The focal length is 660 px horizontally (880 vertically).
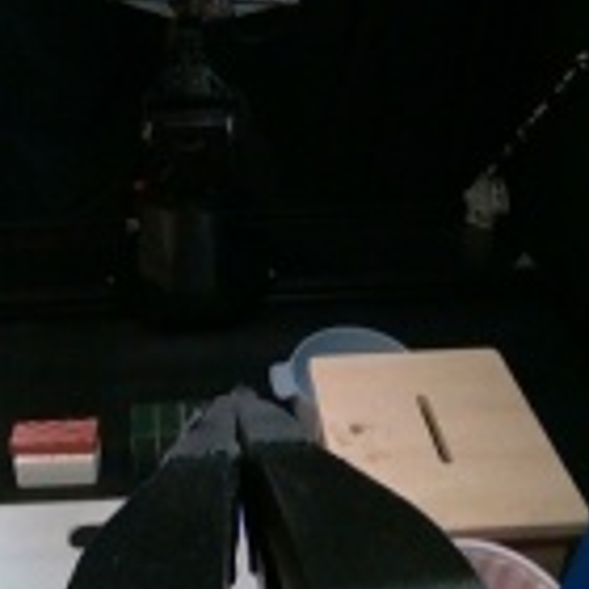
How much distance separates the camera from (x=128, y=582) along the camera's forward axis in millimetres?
75

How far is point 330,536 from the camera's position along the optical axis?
3.39 inches

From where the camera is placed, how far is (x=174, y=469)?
102mm

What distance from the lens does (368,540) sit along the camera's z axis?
85mm
